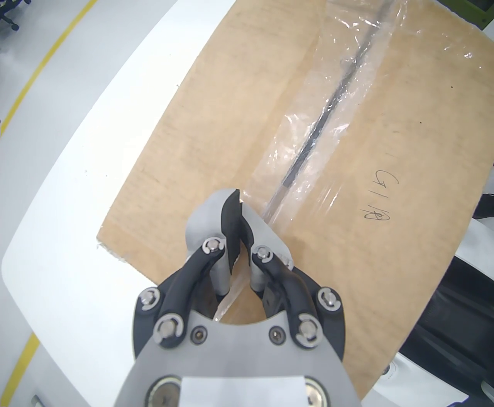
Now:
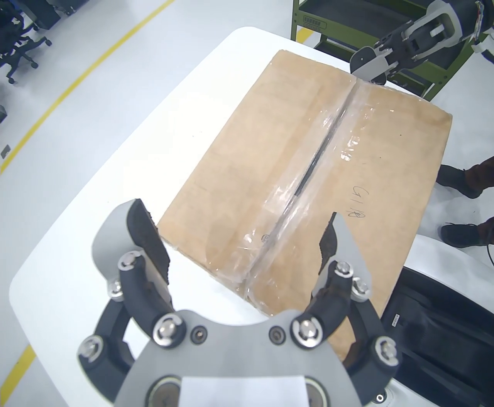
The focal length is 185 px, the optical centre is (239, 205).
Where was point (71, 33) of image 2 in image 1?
out of view
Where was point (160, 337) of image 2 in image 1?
on the gripper
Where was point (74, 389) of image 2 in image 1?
[73, 364]
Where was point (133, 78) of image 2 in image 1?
[119, 29]
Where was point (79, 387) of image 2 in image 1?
[78, 362]
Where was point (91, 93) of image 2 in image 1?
[75, 50]
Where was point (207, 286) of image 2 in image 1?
hidden
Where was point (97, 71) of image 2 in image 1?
[80, 25]
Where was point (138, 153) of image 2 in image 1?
[116, 111]
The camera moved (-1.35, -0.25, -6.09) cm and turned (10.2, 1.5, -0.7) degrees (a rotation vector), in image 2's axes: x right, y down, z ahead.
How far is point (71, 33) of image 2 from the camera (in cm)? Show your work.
Same point in image 1: out of view, so can't triangulate
Depth by eye ≈ 190.7 cm
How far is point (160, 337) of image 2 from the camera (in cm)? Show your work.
Same point in image 1: it moves with the camera, so can't triangulate
Depth by eye ≈ 5.6 cm
